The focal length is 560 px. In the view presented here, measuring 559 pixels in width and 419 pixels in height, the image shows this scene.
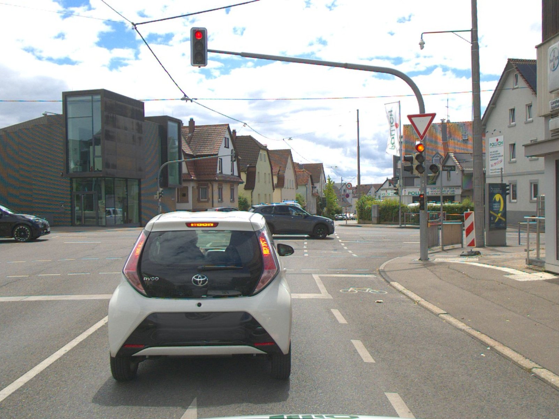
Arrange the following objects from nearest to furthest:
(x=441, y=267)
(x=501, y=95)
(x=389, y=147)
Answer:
(x=441, y=267) → (x=501, y=95) → (x=389, y=147)

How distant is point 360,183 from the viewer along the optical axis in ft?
189

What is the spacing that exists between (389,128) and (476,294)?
45.3 meters

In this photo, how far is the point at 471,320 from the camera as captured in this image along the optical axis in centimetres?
782

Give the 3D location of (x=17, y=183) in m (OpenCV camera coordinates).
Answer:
(-22.19, -2.08, 47.98)

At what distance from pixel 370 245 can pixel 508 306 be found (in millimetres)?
15361

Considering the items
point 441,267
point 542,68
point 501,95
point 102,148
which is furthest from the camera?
point 501,95

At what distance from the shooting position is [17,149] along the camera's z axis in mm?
47931

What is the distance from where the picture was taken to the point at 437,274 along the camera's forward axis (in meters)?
12.2

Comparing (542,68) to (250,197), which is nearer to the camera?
(542,68)

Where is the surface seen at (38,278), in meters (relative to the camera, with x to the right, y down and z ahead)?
(-5.45, 1.49, 12.83)

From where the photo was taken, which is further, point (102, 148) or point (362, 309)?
point (102, 148)

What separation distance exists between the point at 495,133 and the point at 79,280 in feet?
143

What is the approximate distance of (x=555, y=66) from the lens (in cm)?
1060

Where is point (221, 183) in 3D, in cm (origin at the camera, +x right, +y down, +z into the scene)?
(-654, -285, 6399)

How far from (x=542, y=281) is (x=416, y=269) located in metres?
3.39

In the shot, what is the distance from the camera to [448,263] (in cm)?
1453

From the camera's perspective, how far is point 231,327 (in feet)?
15.4

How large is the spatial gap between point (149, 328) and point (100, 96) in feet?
131

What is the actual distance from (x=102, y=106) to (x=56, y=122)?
5666 mm

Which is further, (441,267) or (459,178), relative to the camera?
(459,178)

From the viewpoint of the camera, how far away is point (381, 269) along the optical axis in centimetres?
1413

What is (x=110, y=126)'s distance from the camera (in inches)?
1671
